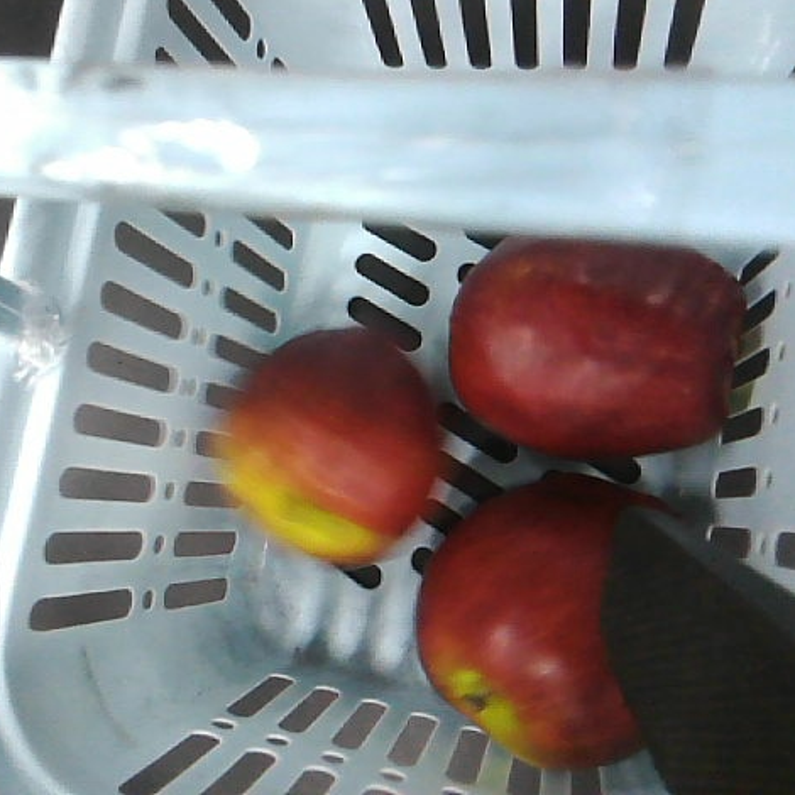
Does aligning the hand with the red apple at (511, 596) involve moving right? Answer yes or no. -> Yes.
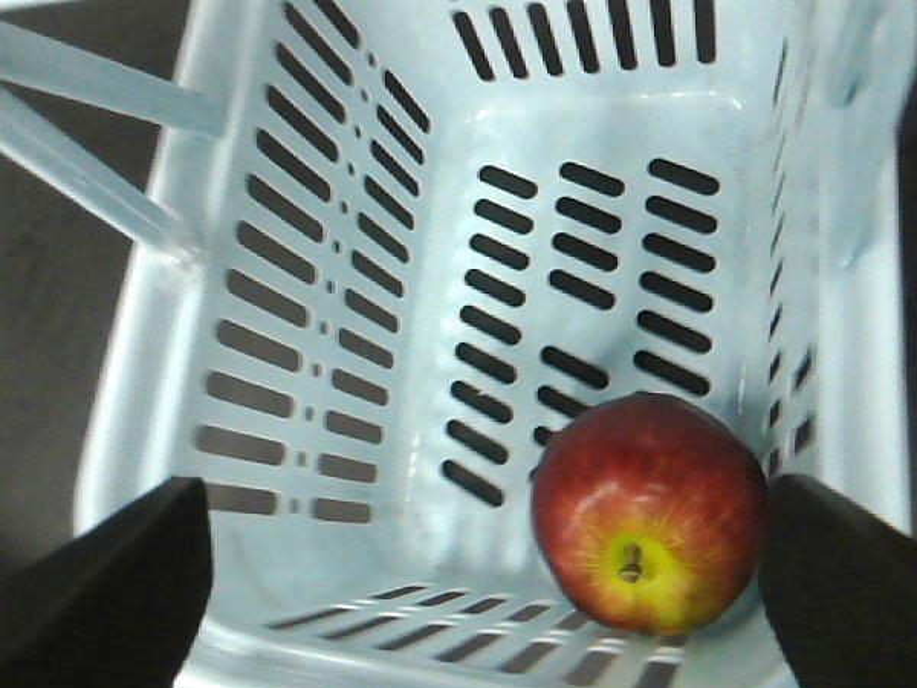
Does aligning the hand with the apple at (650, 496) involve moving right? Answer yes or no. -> Yes.
